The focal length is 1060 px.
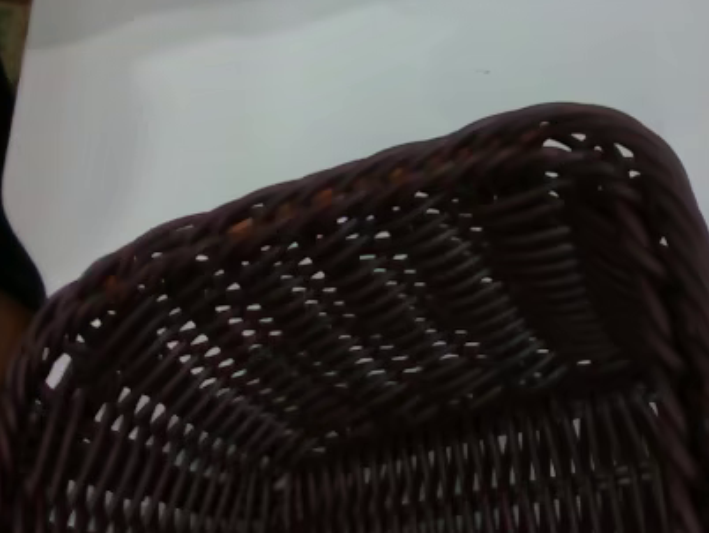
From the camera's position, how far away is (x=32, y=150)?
45.5cm

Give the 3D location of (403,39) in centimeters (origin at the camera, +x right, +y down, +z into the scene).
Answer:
(2.0, -9.6, 44.8)

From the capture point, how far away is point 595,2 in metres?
0.439

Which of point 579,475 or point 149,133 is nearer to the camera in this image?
point 579,475

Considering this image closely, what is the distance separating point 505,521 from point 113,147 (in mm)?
222

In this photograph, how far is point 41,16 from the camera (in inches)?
19.09

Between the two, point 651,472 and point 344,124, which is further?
point 344,124

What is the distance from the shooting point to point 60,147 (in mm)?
453

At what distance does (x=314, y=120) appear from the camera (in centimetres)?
43.8

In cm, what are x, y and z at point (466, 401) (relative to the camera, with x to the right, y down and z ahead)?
(3.9, 4.8, 37.6)

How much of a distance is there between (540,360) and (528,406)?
18 mm

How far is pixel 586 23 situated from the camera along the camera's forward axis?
436mm

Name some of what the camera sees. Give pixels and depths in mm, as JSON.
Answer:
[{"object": "basket", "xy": [383, 397], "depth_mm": 373}]

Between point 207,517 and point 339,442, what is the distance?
5.3 centimetres

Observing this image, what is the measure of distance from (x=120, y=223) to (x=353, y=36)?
12.4cm

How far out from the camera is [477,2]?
1.476ft

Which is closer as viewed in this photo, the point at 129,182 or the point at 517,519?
the point at 517,519

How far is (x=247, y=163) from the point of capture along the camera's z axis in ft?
1.427
